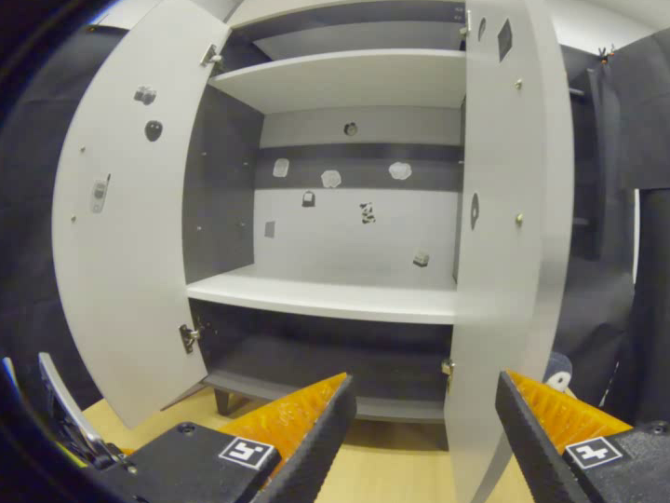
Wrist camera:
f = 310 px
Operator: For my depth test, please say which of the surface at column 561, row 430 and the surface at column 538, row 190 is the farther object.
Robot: surface at column 538, row 190
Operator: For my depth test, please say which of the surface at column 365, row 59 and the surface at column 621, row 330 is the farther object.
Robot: surface at column 621, row 330
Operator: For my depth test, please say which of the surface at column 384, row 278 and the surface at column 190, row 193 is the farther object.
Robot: surface at column 384, row 278
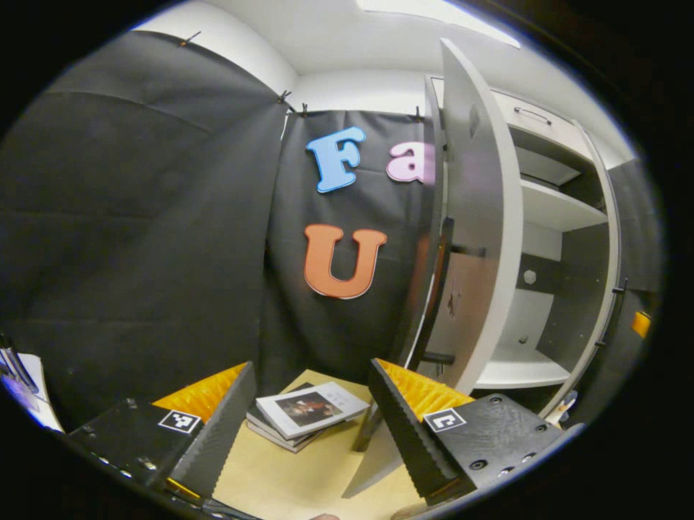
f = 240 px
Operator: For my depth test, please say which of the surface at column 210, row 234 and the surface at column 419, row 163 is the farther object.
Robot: surface at column 419, row 163
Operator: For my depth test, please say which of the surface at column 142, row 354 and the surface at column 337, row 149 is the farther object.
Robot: surface at column 337, row 149
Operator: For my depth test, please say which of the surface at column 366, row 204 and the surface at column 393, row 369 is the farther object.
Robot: surface at column 366, row 204
